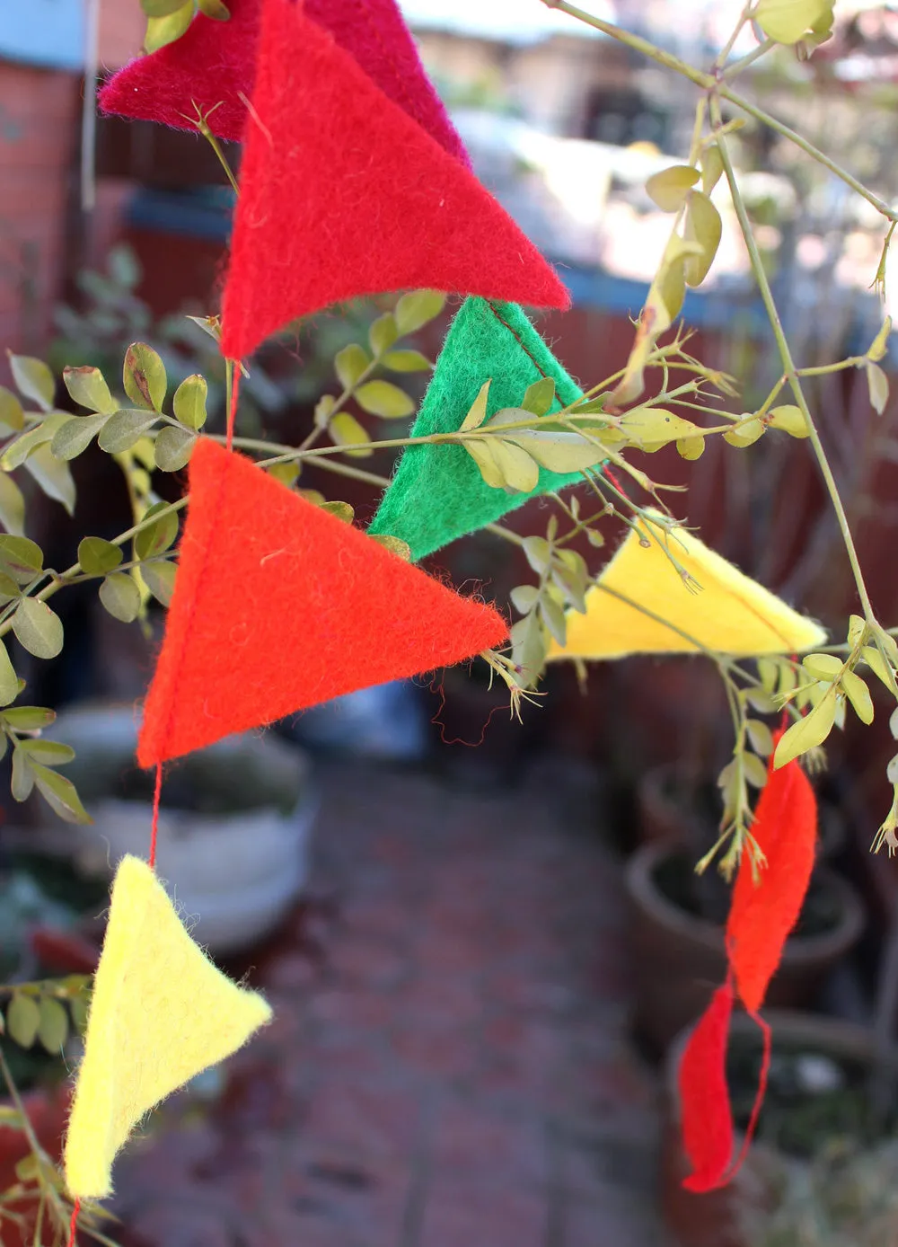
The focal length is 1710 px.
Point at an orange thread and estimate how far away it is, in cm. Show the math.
Position in the image: (154, 817)
Opposite edges: (151, 870), (160, 762)
Size in pixels = sqrt((160 - 151)**2 + (870 - 762)**2) = 108 px
Real size ~ 2.9 cm
Distance = focal length * real size / size in pixels = 1710 * 2.9 / 108 = 45.9 cm
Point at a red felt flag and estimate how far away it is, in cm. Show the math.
Position in the image: (287, 613)
Opposite edges: (167, 625), (499, 614)
Size in pixels = sqrt((499 - 167)**2 + (625 - 614)**2) = 332 px
Real size ~ 9.4 cm
Distance = focal length * real size / size in pixels = 1710 * 9.4 / 332 = 48.4 cm
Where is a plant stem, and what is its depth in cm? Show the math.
Position in the image: (791, 376)
Opposite edges: (712, 103), (873, 623)
Size in pixels = sqrt((873 - 712)**2 + (623 - 103)**2) = 544 px
Real size ~ 16.7 cm
Distance = focal length * real size / size in pixels = 1710 * 16.7 / 544 = 52.5 cm
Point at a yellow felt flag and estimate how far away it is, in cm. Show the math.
Position in the image: (147, 1024)
Opposite edges: (92, 1198), (172, 904)
Size in pixels = sqrt((172 - 92)**2 + (1198 - 904)**2) = 305 px
Real size ~ 8.6 cm
Distance = focal length * real size / size in pixels = 1710 * 8.6 / 305 = 48.2 cm
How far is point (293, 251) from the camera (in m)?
0.461
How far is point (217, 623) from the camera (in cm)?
46.7
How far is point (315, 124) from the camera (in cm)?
45.8
